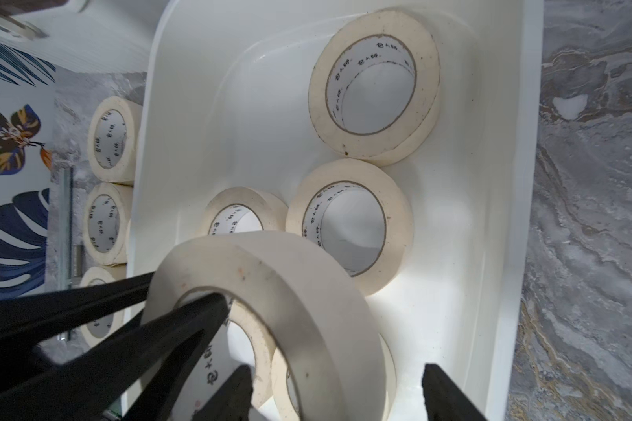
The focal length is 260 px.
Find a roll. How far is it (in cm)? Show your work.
Position in the image: (384, 36)
Edges: (314, 66), (439, 103)
Size in the image = sqrt((439 - 314)^2 + (103 - 66)^2) = 130 px
Actual size: about 12.0 cm
Depth = focal length * actual size / size in the image = 260 * 12.0 / 130 = 24.0 cm
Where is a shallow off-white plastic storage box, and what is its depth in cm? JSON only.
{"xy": [227, 128], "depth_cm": 33.3}
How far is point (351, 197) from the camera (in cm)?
27.1
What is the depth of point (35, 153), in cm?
55.8
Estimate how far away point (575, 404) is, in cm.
20.1
